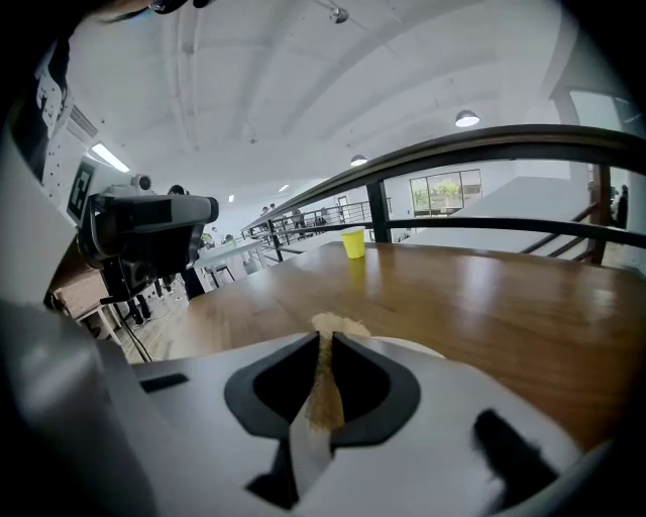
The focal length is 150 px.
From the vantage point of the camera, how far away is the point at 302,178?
4744mm

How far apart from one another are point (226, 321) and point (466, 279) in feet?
1.450

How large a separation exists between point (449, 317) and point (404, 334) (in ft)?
0.211

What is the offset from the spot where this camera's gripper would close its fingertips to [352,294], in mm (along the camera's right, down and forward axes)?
(52, 10, 152)

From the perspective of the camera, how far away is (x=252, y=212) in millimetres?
4620

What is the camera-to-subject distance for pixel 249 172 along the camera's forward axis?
152.64 inches

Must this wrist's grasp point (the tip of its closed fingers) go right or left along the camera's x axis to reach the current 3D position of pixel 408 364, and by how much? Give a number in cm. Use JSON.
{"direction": "right", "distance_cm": 4.6}

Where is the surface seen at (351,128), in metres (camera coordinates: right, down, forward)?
(0.780, -4.048, 3.866)

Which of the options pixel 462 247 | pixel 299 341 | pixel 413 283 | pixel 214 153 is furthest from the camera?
pixel 214 153

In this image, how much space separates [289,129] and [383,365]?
5261mm

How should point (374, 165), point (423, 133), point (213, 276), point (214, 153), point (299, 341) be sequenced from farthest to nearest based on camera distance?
point (423, 133)
point (214, 153)
point (213, 276)
point (374, 165)
point (299, 341)

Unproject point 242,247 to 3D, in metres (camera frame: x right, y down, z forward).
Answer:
(-0.996, -0.123, 1.665)

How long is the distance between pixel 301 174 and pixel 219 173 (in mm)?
2528

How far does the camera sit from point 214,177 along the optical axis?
11.312ft

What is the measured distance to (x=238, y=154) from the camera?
3443 mm

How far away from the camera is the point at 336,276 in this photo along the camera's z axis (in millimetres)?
345

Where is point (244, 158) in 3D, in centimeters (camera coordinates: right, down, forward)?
(-234.5, -287.1, 357.5)

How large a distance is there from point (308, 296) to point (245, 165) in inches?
196.09

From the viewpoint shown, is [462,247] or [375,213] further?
[375,213]

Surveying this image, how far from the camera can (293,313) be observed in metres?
0.243

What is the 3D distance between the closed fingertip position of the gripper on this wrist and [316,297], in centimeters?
17.4

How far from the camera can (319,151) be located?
14.559 feet

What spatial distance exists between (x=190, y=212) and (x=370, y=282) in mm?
286

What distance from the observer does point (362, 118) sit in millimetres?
3396

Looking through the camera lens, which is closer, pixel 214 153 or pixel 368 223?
pixel 368 223

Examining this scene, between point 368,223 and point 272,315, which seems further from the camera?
point 368,223

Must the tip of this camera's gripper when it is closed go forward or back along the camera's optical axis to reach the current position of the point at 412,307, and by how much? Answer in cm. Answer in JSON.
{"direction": "forward", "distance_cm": 8.2}
